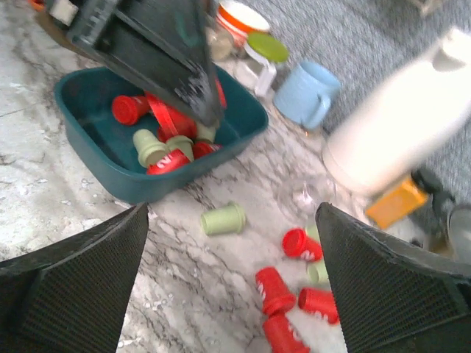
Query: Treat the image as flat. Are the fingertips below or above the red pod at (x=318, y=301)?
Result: above
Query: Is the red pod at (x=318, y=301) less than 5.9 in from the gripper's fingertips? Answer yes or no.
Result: no
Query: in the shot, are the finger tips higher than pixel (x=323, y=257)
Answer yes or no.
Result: yes
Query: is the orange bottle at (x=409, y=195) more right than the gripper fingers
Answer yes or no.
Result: yes
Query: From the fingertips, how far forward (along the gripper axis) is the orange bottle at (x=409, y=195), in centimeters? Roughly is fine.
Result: 15
